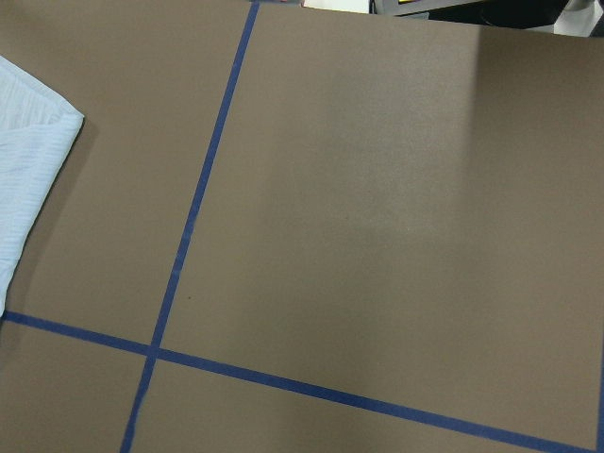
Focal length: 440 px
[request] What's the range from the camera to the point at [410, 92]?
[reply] The depth is 45.7 centimeters.
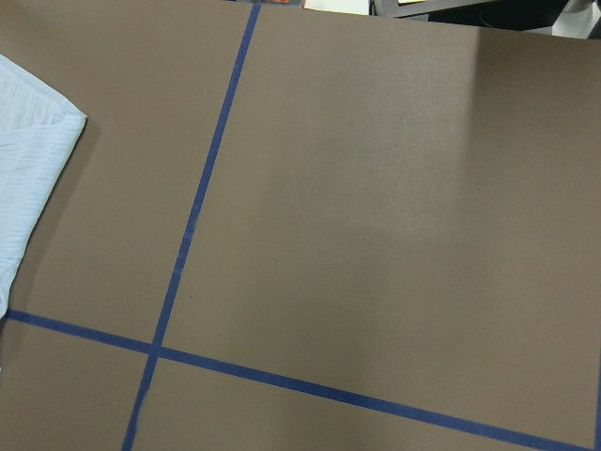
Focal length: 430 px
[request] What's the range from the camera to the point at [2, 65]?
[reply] The depth is 52.8 centimeters.
